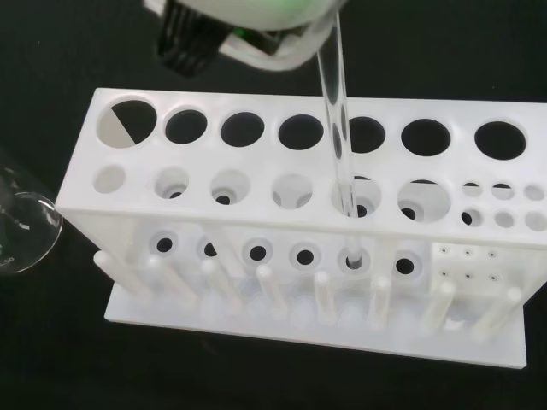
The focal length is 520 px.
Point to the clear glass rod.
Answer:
(339, 127)

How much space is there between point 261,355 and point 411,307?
0.281 ft

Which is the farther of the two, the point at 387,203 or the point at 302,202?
the point at 302,202

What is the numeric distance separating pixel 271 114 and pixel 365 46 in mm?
160

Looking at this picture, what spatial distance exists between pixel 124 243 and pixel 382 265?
0.496ft

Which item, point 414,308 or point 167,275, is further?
point 414,308

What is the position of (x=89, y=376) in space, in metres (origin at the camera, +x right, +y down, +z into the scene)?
(-0.104, 0.096, 0.294)

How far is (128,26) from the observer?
0.42 metres

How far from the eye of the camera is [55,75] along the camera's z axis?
0.40m

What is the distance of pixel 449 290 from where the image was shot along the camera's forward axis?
0.22 meters

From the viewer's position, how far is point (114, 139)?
0.930ft

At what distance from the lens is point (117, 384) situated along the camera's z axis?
291mm

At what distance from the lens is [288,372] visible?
11.12 inches

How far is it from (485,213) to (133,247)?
0.662 feet

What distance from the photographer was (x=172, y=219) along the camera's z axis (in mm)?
236

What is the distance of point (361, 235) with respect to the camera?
0.22 meters

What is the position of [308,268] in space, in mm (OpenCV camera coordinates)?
(19, 37, 303)
